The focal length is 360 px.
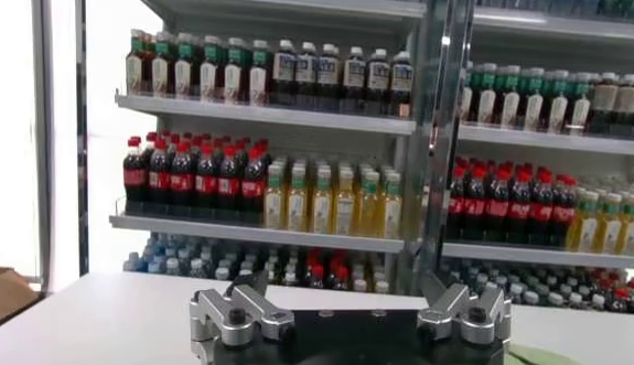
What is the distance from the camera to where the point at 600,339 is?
50.4cm

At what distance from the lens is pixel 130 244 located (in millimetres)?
1778

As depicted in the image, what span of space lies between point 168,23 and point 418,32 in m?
0.925

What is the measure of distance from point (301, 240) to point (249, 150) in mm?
377

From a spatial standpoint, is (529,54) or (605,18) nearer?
(605,18)

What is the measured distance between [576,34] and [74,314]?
4.675 ft

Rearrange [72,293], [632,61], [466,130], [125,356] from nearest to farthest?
[125,356], [72,293], [466,130], [632,61]

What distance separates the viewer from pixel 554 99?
1.107m

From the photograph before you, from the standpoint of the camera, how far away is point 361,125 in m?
1.086

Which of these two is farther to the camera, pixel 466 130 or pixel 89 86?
pixel 89 86

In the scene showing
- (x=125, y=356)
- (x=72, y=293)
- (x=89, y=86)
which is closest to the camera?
(x=125, y=356)

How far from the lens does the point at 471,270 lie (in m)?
1.270

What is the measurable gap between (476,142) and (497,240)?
0.434m

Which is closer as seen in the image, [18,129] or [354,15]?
[354,15]

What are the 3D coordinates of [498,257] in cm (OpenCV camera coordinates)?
(56.7, 23.3, 111.4)

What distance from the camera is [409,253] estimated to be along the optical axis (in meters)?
1.077

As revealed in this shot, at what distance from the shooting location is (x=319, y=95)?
112.8 centimetres

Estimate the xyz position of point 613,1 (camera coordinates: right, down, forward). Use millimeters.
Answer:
(929, -565, 1124)

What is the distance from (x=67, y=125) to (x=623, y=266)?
7.651ft

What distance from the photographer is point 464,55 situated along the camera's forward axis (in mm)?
945

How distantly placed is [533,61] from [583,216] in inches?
25.04

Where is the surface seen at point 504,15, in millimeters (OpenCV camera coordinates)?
(550, -487, 1058)

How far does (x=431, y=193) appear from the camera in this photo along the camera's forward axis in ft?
3.301
